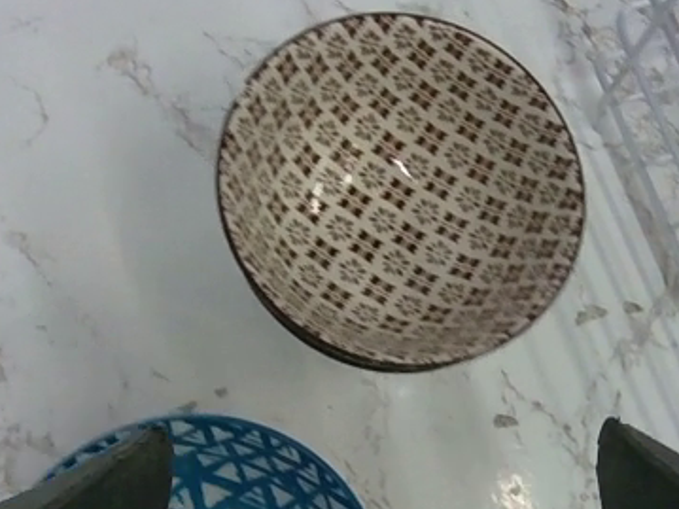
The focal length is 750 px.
Say the depth of the beige lattice bowl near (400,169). Reply in plain English.
Estimated at 28.1 centimeters.

Relative to my fingertips, how far to the side is the beige lattice bowl? Reply in plain English.
It's 0.5 centimeters to the right.

